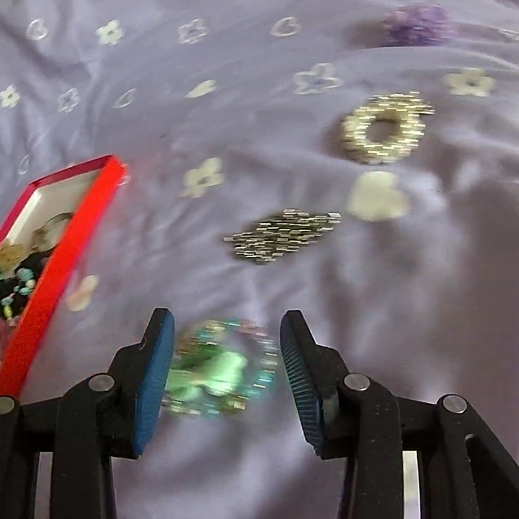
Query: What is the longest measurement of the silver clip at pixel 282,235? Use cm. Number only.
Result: 6.7
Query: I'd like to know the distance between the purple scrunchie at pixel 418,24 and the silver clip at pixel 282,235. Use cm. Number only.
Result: 25.3
